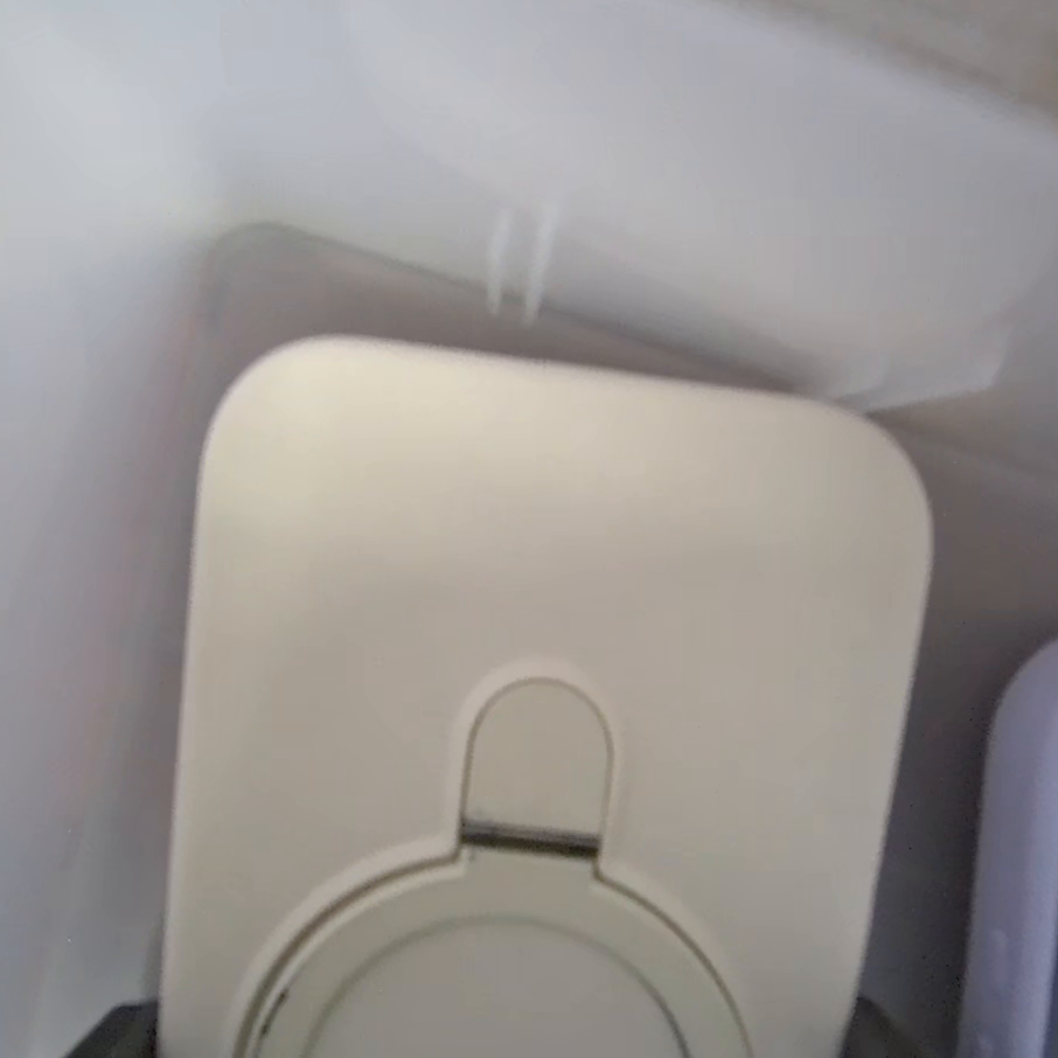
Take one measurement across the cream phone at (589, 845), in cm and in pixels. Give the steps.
True size ≈ 6.9 cm
Endpoints: (173, 812), (878, 868)
Apparent size = sqrt((878 - 173)^2 + (868 - 812)^2) = 707 px
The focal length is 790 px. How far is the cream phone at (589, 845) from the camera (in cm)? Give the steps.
Distance from the camera = focal length * true size / apparent size = 790 * 6.9 / 707 = 7.7 cm
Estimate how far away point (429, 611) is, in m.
0.076
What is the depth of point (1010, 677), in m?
0.098
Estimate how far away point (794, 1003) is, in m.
0.077
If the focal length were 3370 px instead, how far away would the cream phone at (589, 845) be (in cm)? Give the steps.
Distance from the camera = focal length * true size / apparent size = 3370 * 6.9 / 707 = 32.9 cm
